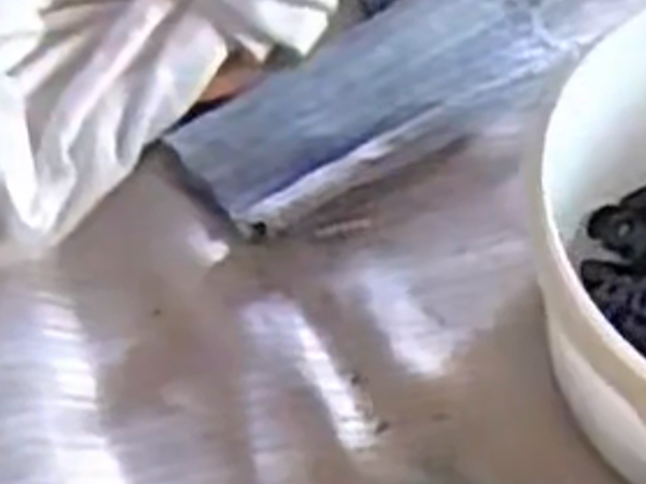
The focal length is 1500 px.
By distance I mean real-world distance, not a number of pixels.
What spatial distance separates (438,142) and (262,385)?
10.2 cm

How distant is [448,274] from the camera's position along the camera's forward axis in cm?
46.7

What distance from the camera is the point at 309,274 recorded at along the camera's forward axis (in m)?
0.465

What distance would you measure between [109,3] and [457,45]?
0.117 meters

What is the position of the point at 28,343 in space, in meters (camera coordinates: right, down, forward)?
(-0.087, 0.030, 0.451)

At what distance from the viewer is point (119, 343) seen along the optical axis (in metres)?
0.458

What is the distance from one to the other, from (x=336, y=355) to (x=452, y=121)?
0.303ft

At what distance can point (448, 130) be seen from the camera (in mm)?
488

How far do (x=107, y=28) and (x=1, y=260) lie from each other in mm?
91

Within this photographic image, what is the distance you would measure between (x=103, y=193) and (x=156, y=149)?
2.2 cm

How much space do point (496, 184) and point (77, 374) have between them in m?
0.148

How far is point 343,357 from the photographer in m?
0.448

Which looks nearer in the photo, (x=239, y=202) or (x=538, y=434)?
(x=538, y=434)

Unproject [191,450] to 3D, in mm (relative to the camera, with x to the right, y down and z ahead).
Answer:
(-38, 60, 438)

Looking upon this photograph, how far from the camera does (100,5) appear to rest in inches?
19.59

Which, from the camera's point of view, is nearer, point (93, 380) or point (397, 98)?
point (93, 380)

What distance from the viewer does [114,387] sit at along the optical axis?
1.481 ft

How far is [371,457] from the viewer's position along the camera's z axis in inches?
16.88

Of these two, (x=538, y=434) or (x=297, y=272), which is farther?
(x=297, y=272)

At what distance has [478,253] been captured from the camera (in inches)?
18.56

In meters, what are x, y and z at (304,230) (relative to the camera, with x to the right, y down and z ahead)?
(-0.006, -0.004, 0.473)
